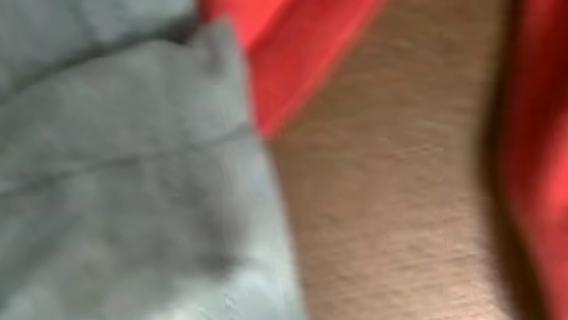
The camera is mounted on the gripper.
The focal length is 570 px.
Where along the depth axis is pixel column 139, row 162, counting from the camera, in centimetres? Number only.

12.2

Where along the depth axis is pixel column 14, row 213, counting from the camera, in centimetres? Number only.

12.1

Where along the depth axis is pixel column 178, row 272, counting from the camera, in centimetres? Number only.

12.6

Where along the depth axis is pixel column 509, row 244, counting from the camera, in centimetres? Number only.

13.8

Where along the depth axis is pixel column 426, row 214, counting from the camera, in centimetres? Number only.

13.4

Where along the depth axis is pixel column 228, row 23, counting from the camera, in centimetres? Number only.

11.4

